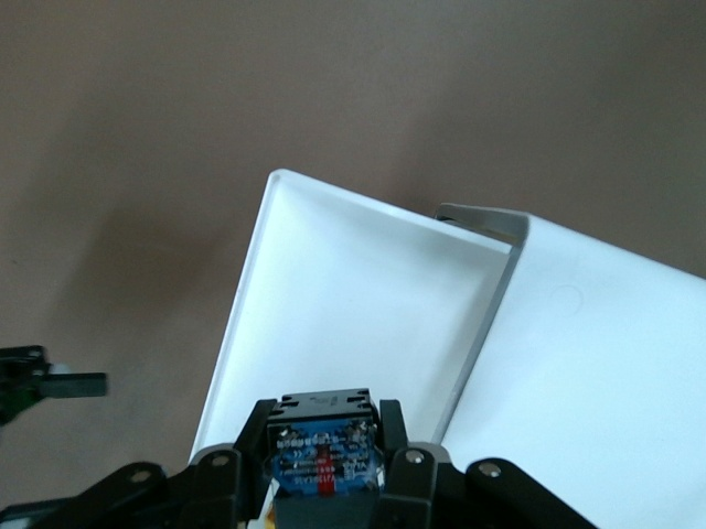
how much further back is pixel column 14, row 230 compared to pixel column 566, row 483

10.5 in

how much further back is pixel column 161, row 463 compared to pixel column 664, row 463

12.9 in

how much further back is pixel column 397, row 218 compared to pixel column 464, row 417

2.0 in

Tell me if pixel column 488, row 108 is nearer to the camera than 40 in.

yes

Estimate the true distance between pixel column 664, row 463 and pixel column 14, row 230.

25.4 in

Roughly how far is pixel column 488, row 108 from pixel column 161, row 463 in the actual scene?

23.2 in

Estimate how far pixel column 397, row 218 lies from pixel column 464, row 417 in the physical scene.

4.9 in

